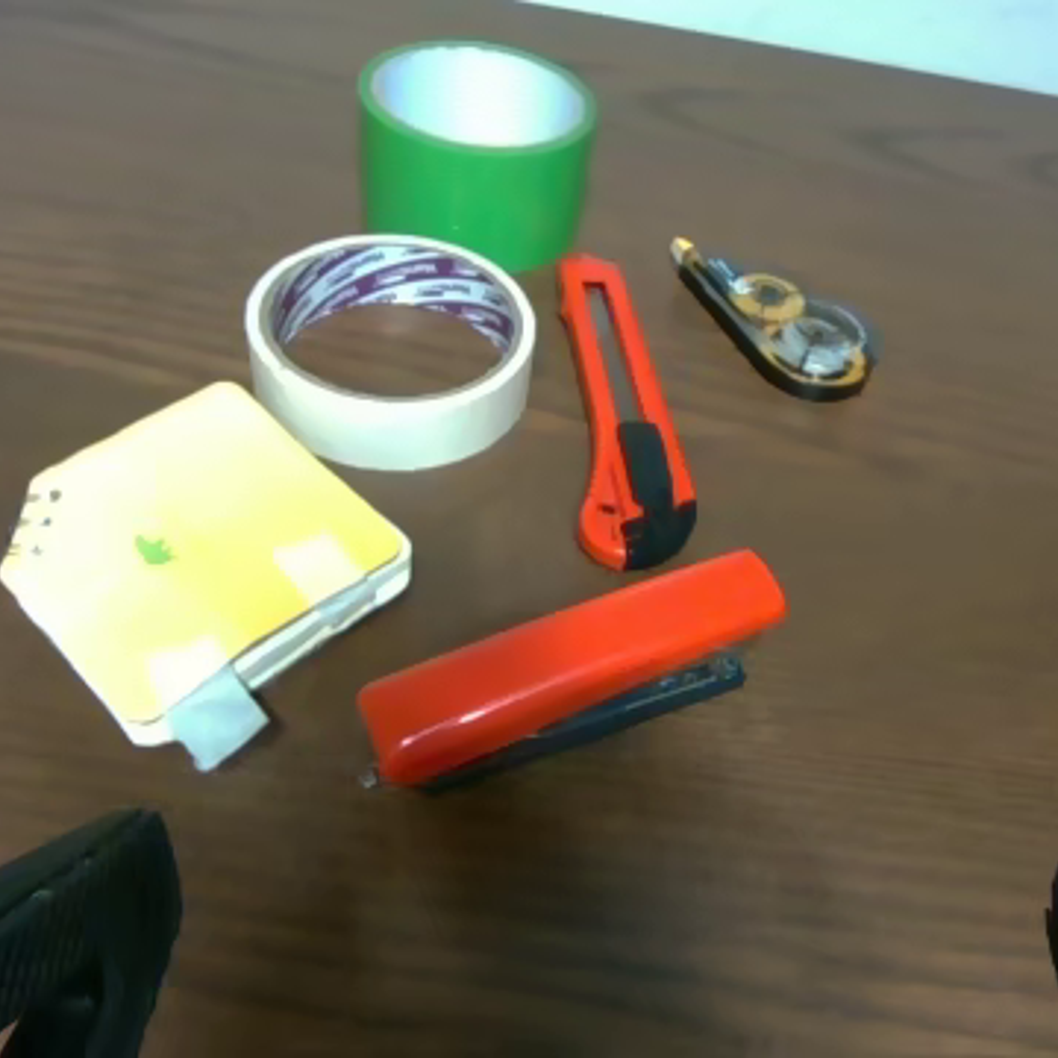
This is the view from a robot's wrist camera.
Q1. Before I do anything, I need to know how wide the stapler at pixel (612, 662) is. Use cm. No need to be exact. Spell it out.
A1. Three centimetres

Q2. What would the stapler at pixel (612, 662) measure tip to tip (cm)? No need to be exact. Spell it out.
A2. Eleven centimetres

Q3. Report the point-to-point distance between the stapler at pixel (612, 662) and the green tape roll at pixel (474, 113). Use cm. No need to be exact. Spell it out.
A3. Twenty-four centimetres

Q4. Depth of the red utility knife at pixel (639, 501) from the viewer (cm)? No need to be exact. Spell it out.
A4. Twenty-eight centimetres

